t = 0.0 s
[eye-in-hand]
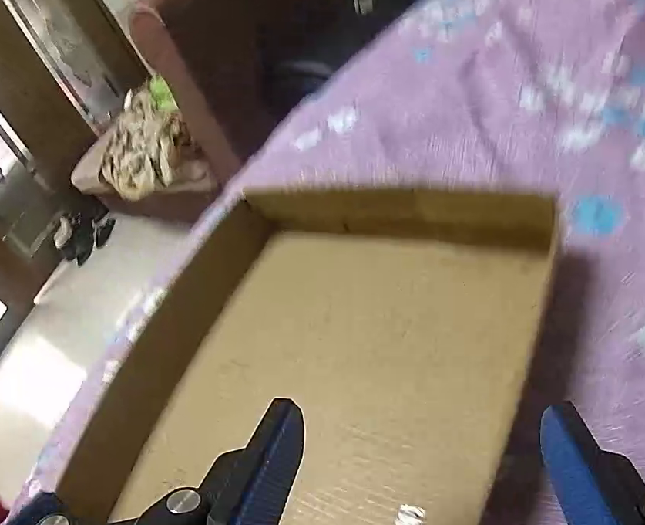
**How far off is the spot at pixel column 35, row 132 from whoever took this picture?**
8.4 feet

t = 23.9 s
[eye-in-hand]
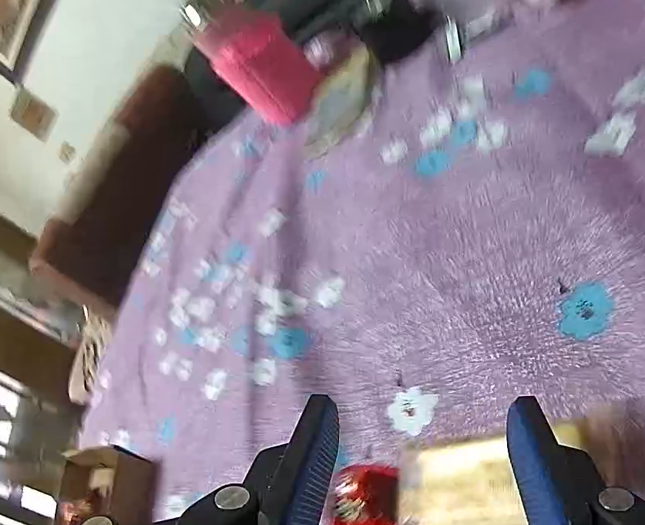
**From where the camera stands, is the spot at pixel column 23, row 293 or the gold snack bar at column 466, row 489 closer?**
The gold snack bar at column 466, row 489

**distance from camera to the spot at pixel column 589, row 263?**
0.5 feet

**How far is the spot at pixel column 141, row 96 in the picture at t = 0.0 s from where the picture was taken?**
8.0 feet

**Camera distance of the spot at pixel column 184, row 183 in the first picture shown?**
5.4 feet

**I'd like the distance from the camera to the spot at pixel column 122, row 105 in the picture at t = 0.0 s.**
9.7 feet

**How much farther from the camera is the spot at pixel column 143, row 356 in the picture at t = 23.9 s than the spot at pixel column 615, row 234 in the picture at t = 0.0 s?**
0.9 feet

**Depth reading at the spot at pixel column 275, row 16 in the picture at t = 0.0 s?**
4.3 feet

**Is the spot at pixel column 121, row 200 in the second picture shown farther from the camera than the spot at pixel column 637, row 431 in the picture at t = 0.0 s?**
Yes

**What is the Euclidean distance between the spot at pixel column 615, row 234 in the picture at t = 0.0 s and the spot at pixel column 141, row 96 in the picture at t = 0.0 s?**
8.9 feet

